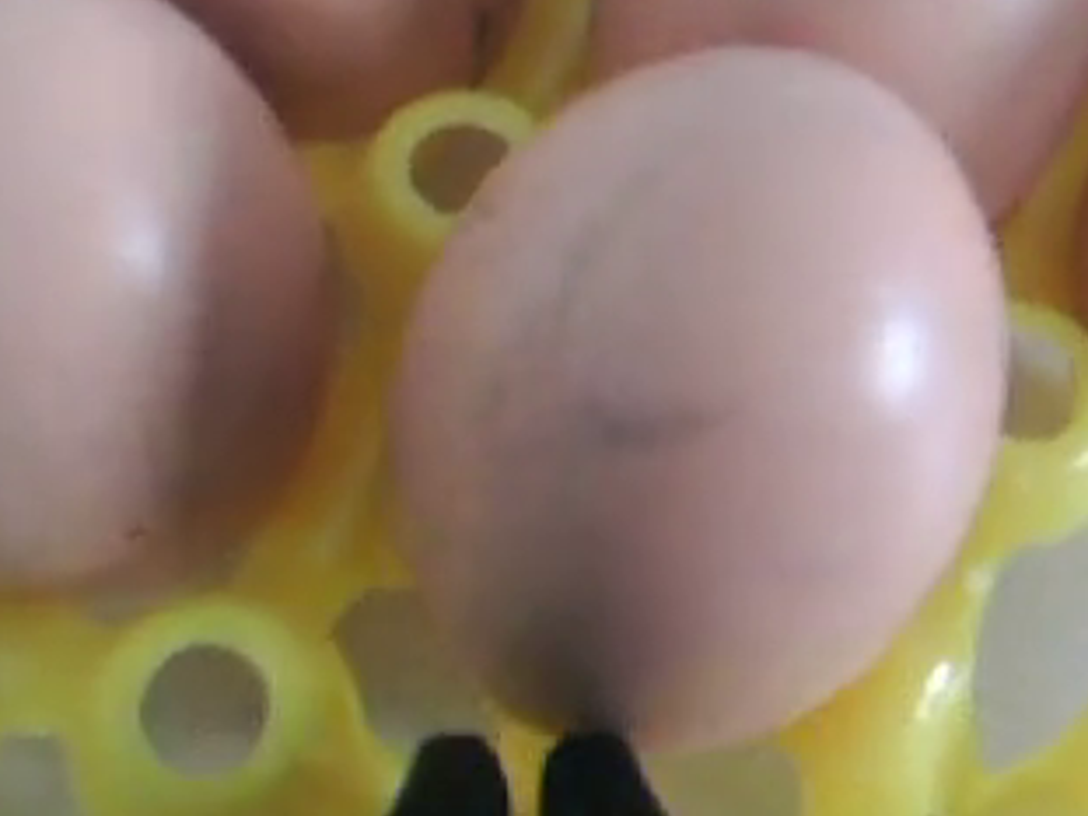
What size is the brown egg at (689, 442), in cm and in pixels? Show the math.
Real size ≈ 4.6 cm
Edges: (628, 732), (773, 54)
Size in pixels = √((773 − 628)² + (732 − 54)²) = 693 px
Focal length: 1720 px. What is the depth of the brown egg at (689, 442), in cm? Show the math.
Depth = focal length × real size ÷ size in pixels = 1720 × 4.6 ÷ 693 = 11.4 cm
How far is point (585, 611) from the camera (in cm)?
11.2
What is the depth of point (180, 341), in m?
0.118
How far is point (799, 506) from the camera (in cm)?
10.7
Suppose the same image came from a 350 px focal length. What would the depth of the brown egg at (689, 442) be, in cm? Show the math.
Depth = focal length × real size ÷ size in pixels = 350 × 4.6 ÷ 693 = 2.3 cm
